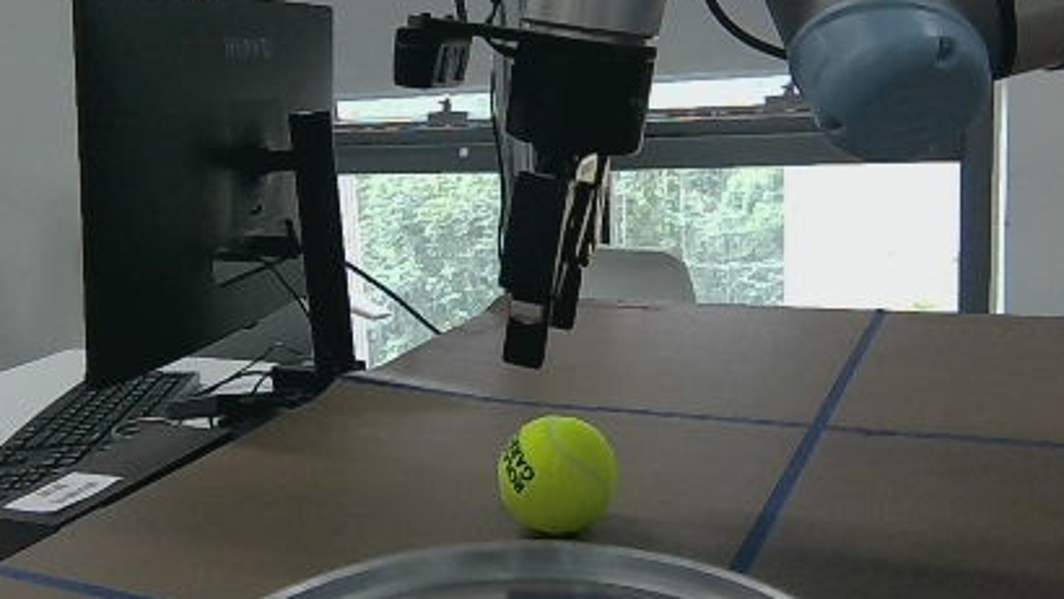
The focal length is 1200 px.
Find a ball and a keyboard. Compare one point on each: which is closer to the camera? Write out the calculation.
Ball: pixel (561, 460), depth: about 67.2 cm
Keyboard: pixel (76, 426), depth: about 125.0 cm
Comparison: 67.2 < 125.0
Answer: ball
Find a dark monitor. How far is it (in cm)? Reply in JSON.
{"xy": [190, 79], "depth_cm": 104.5}
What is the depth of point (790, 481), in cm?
75.9
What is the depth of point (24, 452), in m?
1.187
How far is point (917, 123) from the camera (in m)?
0.533
